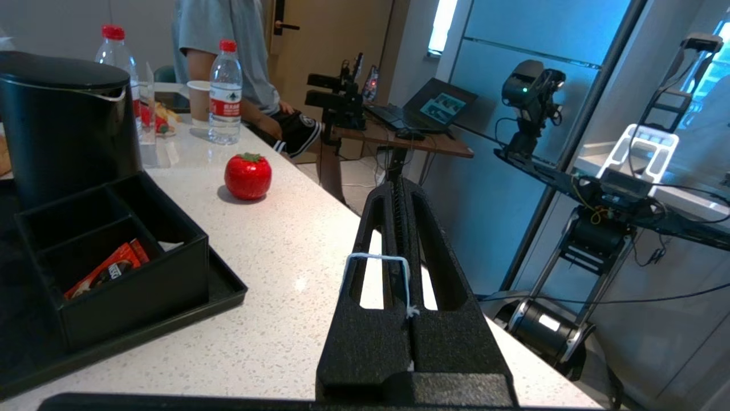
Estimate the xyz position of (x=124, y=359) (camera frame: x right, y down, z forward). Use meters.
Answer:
(-0.210, 0.134, 0.315)

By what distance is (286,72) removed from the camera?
8.229 ft

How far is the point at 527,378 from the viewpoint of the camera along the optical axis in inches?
14.73

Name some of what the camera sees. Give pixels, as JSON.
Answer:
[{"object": "string", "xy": [377, 257]}]

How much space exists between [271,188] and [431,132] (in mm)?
898

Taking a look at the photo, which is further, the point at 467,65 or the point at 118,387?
the point at 467,65

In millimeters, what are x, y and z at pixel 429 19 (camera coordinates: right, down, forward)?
(561, -1614, 3168)

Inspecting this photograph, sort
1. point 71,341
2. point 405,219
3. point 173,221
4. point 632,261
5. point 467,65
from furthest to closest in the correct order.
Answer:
1. point 467,65
2. point 632,261
3. point 173,221
4. point 71,341
5. point 405,219

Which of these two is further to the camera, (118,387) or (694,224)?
(694,224)

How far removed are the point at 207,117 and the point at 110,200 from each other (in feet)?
1.65

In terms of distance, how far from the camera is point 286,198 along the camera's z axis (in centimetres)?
63.0

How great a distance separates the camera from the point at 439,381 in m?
0.06

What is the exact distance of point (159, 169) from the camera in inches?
25.12

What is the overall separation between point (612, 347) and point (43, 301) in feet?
5.17

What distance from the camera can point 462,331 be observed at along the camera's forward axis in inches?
2.86

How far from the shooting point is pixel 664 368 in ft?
3.87

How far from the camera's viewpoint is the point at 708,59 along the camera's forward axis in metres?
1.01

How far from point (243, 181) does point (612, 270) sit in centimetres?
103.0
